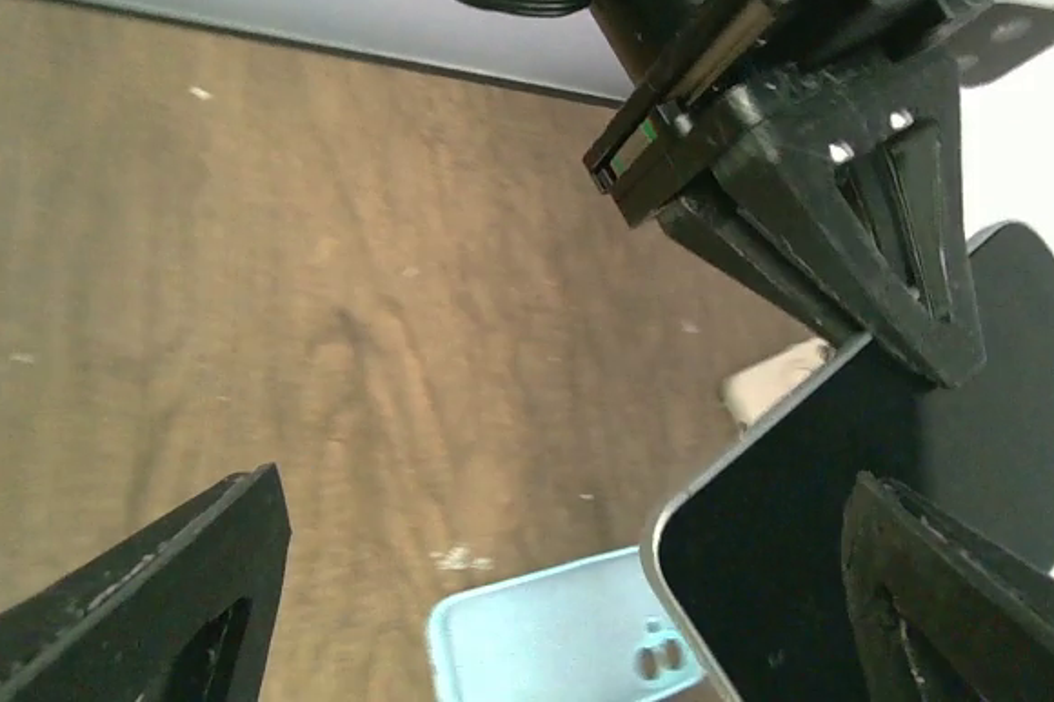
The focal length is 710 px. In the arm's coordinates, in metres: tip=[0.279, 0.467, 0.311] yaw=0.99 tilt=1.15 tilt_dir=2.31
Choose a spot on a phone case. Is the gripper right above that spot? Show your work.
Phone case: pixel (578, 630)
Spot straight below the gripper: below the image
Offset right in the image ≈ 0.154 m
Offset up in the image ≈ 0.044 m
Image right, in the arm's axes = (cos(yaw), sin(yaw)) = (cos(0.99), sin(0.99)) = (0.549, 0.836)
Image up, in the arm's axes = (-sin(yaw), cos(yaw)) = (-0.836, 0.549)
Move = offset right × image right + offset up × image up = 0.154 × (0.549, 0.836) + 0.044 × (-0.836, 0.549) = (0.048, 0.153) m
Target = tip + move = (0.279, 0.467) + (0.048, 0.153) = (0.327, 0.620) m
Length of the move = √(0.048² + 0.153²) = 0.160 m
Lined up (within 0.02 m)? 0.160 ≥ 0.02, so no
